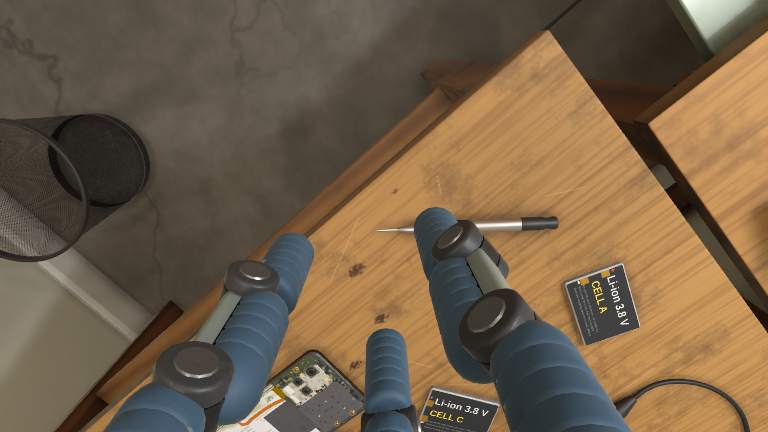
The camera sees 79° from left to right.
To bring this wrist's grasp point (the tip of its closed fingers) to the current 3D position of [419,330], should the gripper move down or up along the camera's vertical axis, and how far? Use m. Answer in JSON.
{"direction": "down", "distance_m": 0.064}

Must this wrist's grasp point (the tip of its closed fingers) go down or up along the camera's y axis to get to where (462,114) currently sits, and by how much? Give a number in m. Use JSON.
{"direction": "up", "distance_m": 0.096}

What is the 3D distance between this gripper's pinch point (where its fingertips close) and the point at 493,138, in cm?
19.5

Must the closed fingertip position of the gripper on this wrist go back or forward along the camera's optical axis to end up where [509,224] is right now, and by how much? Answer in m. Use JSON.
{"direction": "forward", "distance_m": 0.170}

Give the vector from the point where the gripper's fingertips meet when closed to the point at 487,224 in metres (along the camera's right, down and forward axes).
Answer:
(0.078, -0.021, 0.170)

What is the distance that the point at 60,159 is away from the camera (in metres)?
1.085

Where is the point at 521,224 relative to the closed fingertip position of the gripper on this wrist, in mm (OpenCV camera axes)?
(102, -21, 169)

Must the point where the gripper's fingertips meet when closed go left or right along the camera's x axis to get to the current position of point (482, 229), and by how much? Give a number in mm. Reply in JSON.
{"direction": "right", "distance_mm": 75}

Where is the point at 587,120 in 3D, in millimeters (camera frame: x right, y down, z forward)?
(139, -65, 320)

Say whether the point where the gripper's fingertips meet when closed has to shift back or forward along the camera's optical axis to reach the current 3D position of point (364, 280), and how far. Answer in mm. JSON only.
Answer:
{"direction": "forward", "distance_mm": 194}

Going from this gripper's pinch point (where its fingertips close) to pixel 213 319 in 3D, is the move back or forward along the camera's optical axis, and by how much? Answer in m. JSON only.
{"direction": "back", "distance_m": 0.051}

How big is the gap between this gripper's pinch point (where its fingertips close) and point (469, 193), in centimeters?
18.9

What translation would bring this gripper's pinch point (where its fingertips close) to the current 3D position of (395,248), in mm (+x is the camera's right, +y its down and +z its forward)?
(13, -3, 185)

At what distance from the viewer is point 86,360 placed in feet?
3.299

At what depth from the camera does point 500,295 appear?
0.302ft

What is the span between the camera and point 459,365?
0.311ft

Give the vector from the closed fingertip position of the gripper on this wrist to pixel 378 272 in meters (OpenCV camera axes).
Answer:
(0.000, 0.016, 0.192)

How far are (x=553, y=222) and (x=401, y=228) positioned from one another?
108 mm
